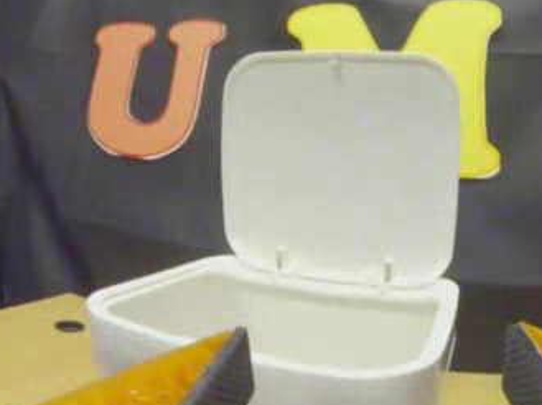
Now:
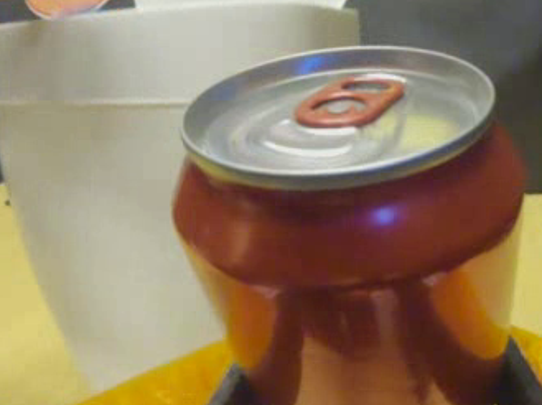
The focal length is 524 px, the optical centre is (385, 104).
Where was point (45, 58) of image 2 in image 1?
hidden
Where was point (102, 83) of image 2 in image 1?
out of view
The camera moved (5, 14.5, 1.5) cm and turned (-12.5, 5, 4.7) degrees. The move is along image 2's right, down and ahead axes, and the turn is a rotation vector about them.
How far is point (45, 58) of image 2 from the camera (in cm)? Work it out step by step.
In image 1: hidden, so can't triangulate
Estimated depth ≈ 22.6 cm
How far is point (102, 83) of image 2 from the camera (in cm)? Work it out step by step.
In image 1: out of view, so can't triangulate
Estimated depth ≈ 22.3 cm
